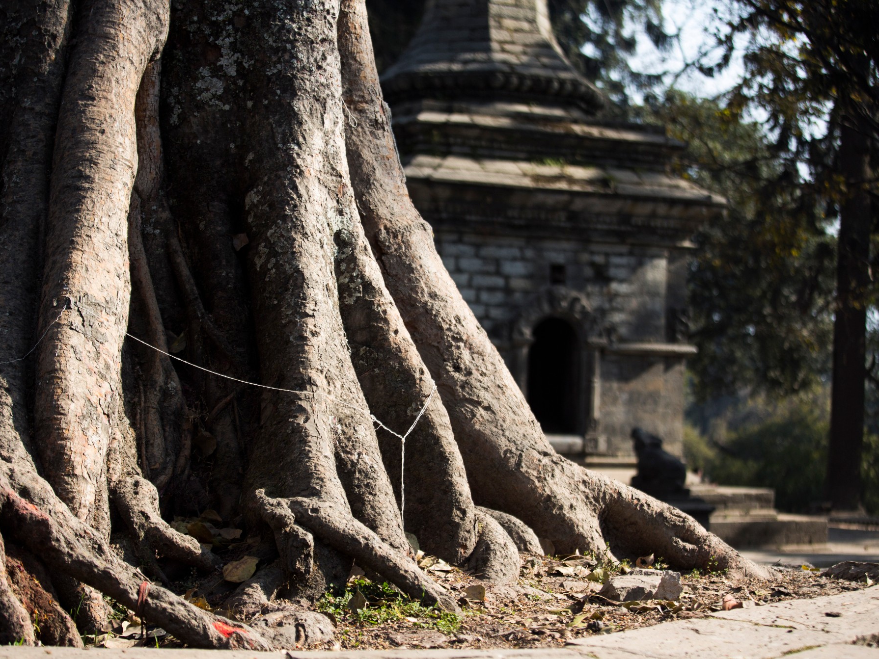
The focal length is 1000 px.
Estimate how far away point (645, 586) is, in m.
4.191
